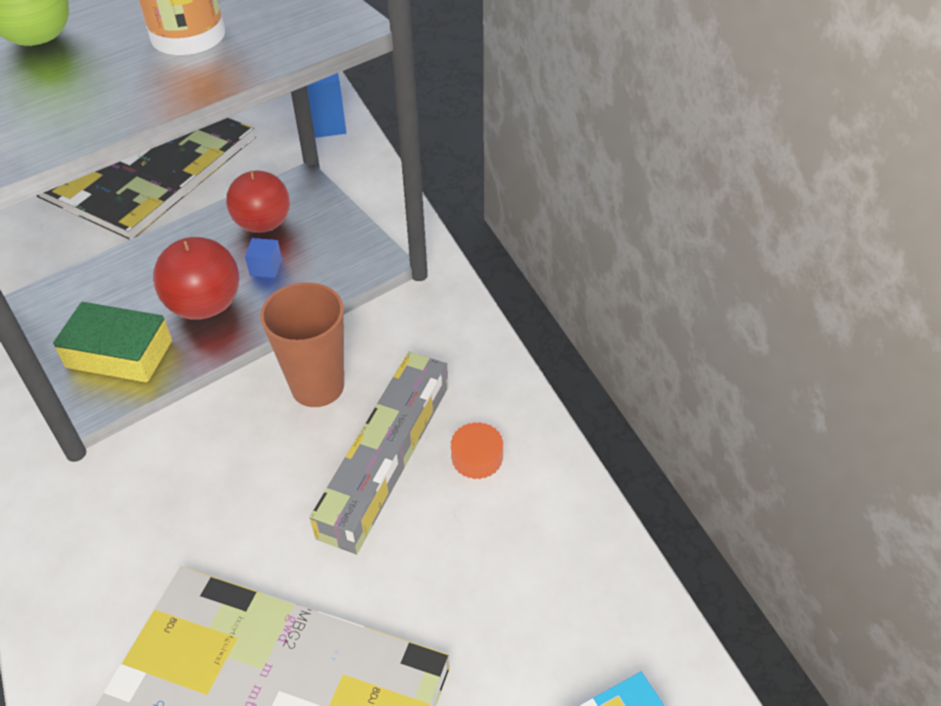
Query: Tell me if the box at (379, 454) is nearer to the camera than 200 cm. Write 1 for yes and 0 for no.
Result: 1
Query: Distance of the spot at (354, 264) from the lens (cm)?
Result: 103.9 cm
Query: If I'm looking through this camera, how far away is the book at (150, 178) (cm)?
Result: 114.2 cm
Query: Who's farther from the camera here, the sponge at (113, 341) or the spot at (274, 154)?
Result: the spot at (274, 154)
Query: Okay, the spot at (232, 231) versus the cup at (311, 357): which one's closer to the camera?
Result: the cup at (311, 357)
